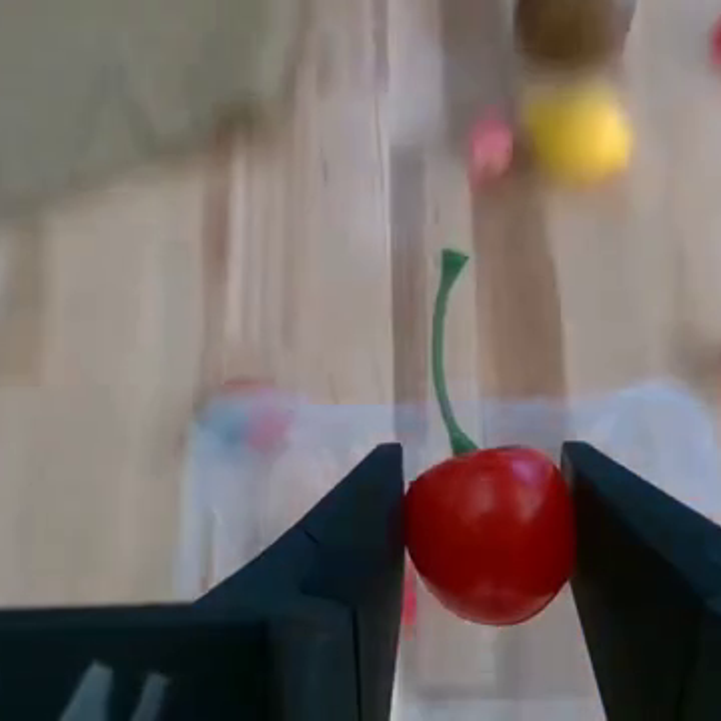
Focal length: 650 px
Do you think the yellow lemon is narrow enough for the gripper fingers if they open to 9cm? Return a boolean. True
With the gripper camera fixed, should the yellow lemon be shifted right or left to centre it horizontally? Left.
